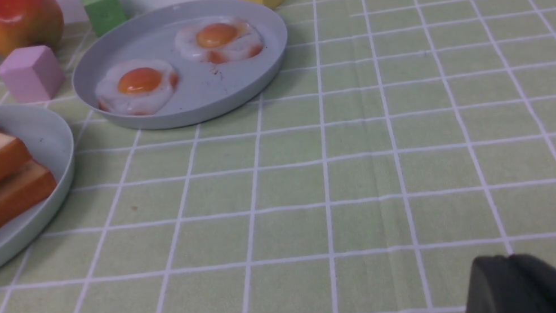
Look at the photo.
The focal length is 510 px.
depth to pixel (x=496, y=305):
8.9cm
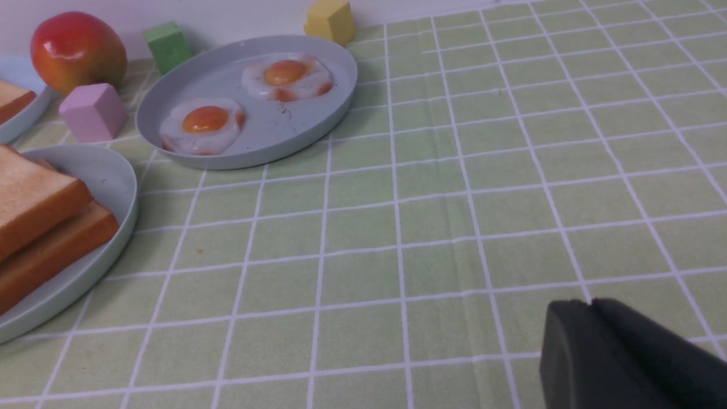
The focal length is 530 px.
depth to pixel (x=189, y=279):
32.4cm
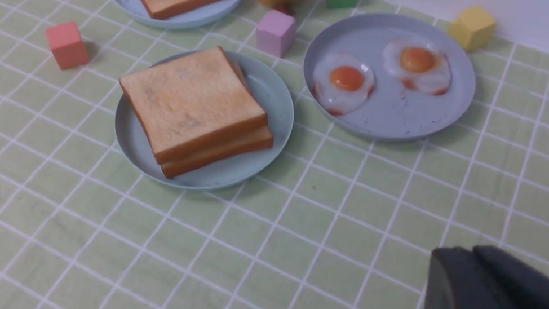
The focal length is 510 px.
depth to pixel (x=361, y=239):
47.3cm
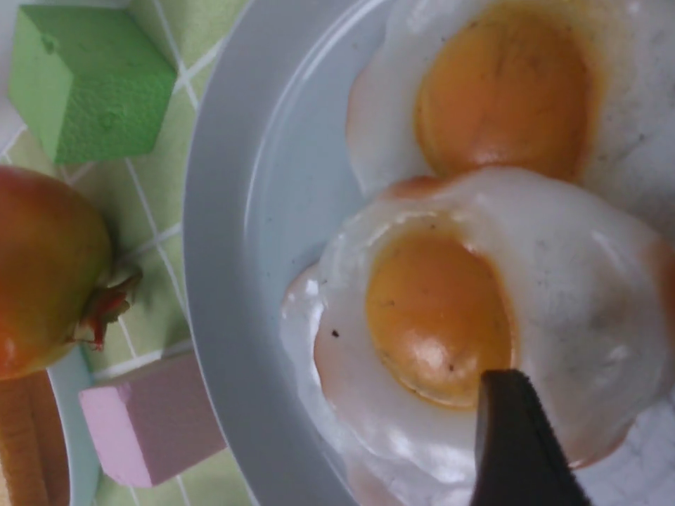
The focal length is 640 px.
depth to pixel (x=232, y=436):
20.1cm
